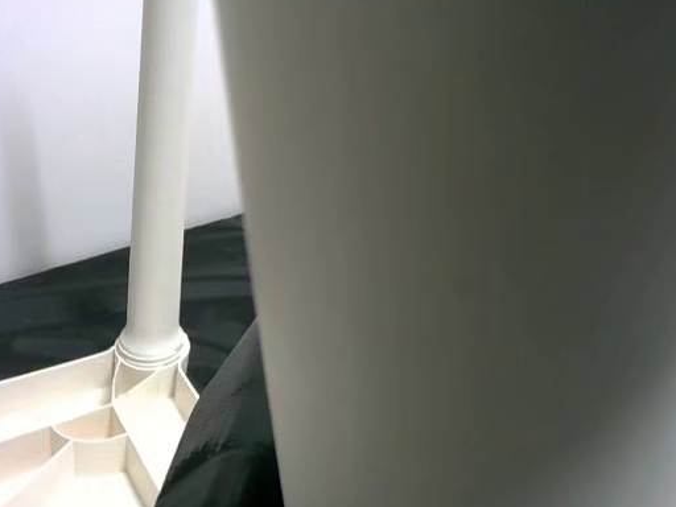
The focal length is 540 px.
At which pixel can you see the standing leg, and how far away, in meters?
[164, 136], 0.356 meters

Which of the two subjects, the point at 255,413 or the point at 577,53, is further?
the point at 255,413

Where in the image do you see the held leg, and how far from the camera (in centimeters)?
[499,255], 4.6 centimeters

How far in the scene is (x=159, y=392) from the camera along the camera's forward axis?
411 mm

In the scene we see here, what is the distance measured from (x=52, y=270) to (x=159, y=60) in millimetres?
328

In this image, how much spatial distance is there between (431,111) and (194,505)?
5.4cm

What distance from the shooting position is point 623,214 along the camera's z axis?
44 mm

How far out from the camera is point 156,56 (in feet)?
1.110

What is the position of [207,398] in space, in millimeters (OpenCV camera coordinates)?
(-19, 21, 79)

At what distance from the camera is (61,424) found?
1.198 ft

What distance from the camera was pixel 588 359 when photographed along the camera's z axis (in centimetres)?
4.9

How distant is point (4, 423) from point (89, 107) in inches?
11.93

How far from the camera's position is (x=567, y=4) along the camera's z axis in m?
0.038

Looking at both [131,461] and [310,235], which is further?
[131,461]

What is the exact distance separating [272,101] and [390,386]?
30 mm

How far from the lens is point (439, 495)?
5.6cm

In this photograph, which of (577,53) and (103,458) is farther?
(103,458)

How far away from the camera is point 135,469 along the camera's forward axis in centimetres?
36.4

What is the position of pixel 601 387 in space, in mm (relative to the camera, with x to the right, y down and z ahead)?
(25, 13, 50)
